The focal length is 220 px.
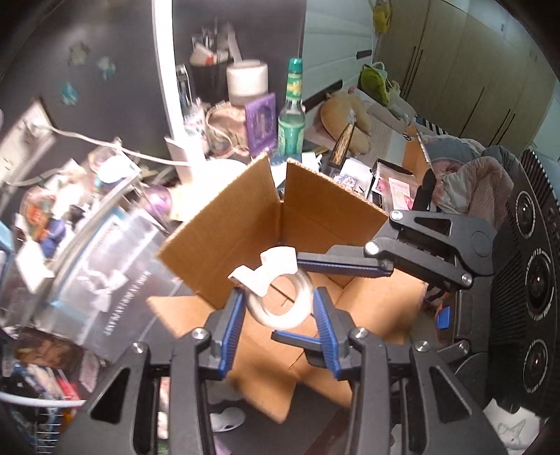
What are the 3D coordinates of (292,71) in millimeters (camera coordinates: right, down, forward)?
(21, -255, 259)

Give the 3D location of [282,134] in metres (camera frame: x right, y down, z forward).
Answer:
(0.006, -0.186, 0.360)

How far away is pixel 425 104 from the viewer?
1633 millimetres

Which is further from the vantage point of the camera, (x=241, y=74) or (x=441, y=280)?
(x=241, y=74)

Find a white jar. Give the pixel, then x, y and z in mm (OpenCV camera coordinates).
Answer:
(246,81), at (-65, -316, 347)

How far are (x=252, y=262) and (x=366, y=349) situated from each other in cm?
24.4

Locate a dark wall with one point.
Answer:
(116, 31)

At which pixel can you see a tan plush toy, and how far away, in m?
(345, 116), 0.737 m

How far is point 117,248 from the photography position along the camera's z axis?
23.0 centimetres

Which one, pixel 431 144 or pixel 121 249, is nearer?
pixel 121 249

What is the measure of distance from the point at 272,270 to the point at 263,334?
0.687 ft

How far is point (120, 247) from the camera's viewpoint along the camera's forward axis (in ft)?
0.766

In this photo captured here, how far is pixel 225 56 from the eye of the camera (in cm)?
33.6

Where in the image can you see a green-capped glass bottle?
(292,108)

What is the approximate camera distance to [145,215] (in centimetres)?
25.6

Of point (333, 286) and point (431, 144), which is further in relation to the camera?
point (431, 144)

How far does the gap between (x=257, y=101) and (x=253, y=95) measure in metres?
0.020

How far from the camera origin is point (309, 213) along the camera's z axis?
24.5 cm

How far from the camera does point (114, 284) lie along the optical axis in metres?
0.228

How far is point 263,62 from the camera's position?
1.184 ft

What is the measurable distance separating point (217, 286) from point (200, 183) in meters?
0.231

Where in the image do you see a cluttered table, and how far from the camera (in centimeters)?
[116,174], 21.4 centimeters
